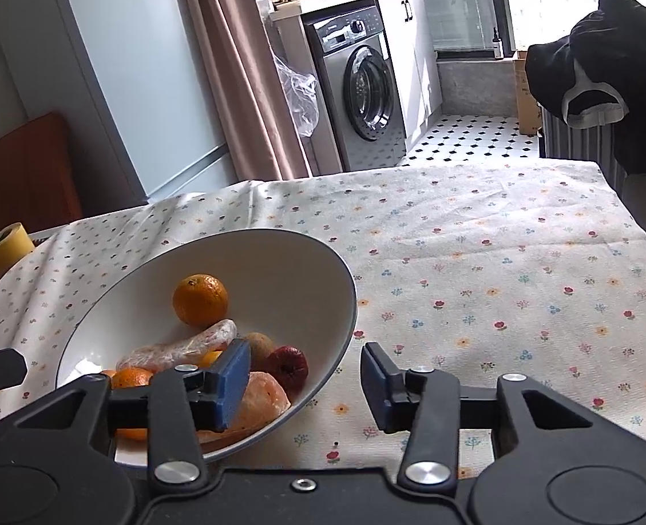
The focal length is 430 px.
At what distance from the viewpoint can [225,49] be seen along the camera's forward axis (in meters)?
1.059

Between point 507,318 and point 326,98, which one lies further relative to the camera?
point 326,98

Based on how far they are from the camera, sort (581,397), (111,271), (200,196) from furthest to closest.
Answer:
(200,196)
(111,271)
(581,397)

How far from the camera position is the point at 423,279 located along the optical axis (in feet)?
0.962

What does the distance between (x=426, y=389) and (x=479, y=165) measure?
37.2cm

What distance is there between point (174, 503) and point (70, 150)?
1.245 metres

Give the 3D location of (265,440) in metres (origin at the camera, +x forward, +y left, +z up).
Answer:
(0.214, 0.030, -0.096)

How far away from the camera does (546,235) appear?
0.293m

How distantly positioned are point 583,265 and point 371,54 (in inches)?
68.50

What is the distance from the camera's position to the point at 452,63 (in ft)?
7.714

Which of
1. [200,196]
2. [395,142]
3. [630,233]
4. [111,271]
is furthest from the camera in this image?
[395,142]

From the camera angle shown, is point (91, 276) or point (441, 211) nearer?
point (441, 211)

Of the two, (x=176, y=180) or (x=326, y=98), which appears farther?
(x=326, y=98)

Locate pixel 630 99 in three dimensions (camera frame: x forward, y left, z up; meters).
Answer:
(0.739, -0.714, 0.363)

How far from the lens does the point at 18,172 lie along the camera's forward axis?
96.9 cm

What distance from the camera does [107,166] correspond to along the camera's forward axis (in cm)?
98.4

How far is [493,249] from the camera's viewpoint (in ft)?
0.975

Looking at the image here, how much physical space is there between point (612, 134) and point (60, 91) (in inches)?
56.11

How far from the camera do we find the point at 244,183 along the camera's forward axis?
0.509m

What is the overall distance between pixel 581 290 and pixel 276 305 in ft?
0.677

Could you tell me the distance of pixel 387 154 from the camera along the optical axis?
1.965 metres

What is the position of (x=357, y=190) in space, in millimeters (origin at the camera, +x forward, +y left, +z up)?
(425, -35, 73)

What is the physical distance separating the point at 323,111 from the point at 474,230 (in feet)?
4.428
